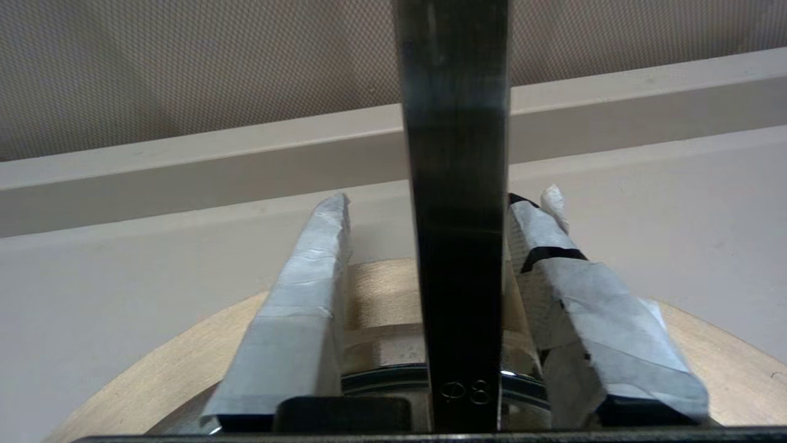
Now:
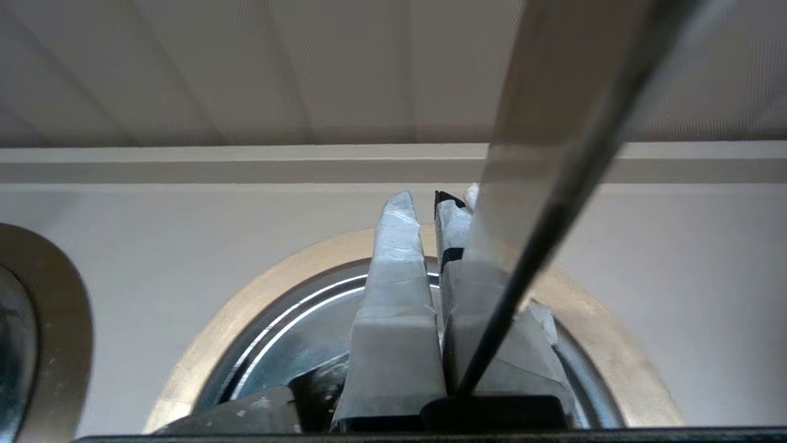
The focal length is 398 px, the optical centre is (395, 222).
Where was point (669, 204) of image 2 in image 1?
out of view
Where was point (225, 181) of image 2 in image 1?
[36, 215]
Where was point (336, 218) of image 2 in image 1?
[253, 259]
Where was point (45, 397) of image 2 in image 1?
out of view
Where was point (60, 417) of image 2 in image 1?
out of view
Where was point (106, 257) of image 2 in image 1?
out of view
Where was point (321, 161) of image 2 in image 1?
[209, 150]
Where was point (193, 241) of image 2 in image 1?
out of view
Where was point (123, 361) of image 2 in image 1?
out of view
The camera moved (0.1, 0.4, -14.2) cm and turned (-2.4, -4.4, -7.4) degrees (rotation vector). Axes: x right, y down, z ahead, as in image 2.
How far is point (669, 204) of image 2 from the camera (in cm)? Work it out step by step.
Match in image 1: out of view, so can't triangulate
Estimated depth ≈ 27.7 cm
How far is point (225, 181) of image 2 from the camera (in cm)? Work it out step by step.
Match in image 1: (36, 215)
Lens distortion: small
Without the rotation = (36, 215) rotated by (2.4, 4.4, 7.4) degrees = (91, 158)
Shift in x = 91 - 225 = -134 px
Pixels from centre = 91 - 395 = -304 px
Depth = (focal length * move right - pixels from centre * move ahead) / shift = (398 * 0.1 - (-304) * (-14.2)) / (-134) = (39.8 - 4316.8) / (-134) = -4277 / (-134) = 31.9 cm
